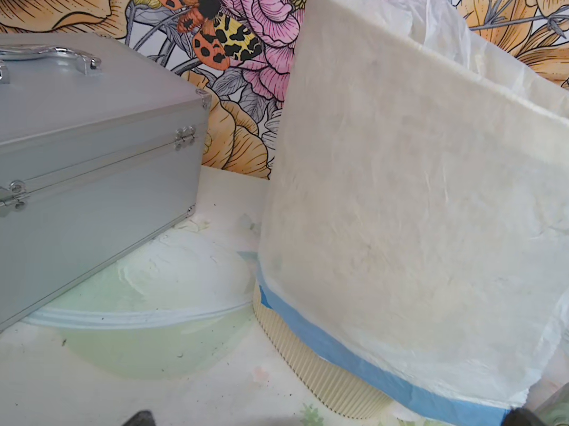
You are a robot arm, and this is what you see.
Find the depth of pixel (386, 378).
25.5 centimeters

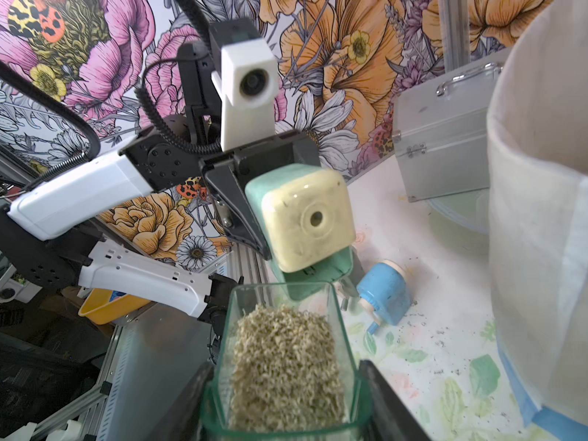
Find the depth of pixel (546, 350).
16.7 centimeters

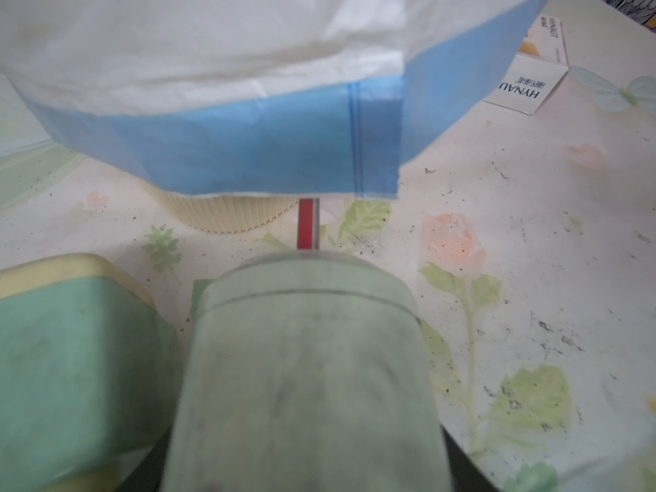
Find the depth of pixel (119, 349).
8.3 centimeters

